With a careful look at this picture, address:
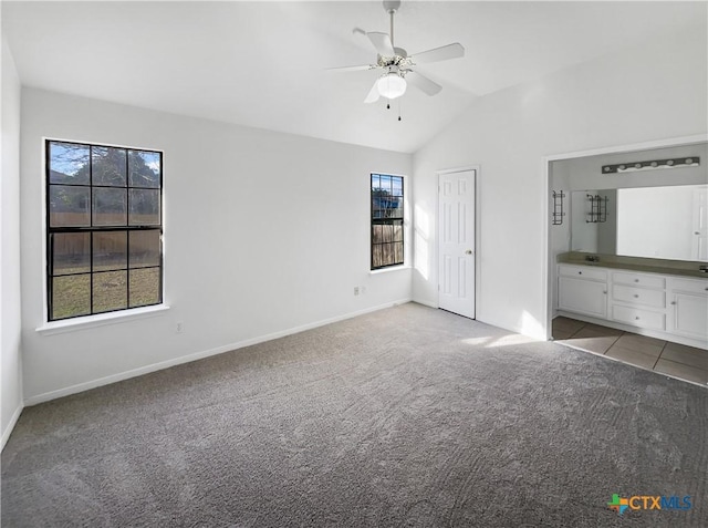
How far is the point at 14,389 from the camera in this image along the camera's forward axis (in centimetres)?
265

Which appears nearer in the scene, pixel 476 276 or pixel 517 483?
pixel 517 483

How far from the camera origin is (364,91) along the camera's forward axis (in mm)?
3982

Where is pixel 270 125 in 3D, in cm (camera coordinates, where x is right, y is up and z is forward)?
(-99, 163, 411)

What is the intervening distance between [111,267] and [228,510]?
2552 mm

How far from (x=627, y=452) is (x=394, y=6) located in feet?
11.5

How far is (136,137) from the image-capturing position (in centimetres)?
329

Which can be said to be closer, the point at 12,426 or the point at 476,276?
the point at 12,426

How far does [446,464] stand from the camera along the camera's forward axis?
2174 millimetres

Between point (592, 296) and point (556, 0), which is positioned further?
point (592, 296)

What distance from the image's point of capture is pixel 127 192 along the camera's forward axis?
133 inches

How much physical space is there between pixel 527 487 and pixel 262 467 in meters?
1.56

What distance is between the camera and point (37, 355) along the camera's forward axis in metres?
2.90

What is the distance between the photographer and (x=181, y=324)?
3664 millimetres

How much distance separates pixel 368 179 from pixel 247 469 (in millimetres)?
4193

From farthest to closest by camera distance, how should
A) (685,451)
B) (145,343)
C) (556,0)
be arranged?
1. (145,343)
2. (556,0)
3. (685,451)

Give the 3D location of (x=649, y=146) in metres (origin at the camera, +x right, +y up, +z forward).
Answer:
(2.75, 1.09, 3.24)

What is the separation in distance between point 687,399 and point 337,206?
163 inches

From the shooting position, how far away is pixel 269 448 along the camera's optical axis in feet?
7.68

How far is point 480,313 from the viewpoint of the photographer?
4988 millimetres

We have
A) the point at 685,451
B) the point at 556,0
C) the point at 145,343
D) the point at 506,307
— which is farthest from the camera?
the point at 506,307

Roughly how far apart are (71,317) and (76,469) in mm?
1512

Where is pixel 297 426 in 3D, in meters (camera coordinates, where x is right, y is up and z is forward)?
(-0.42, -1.21, 2.59)
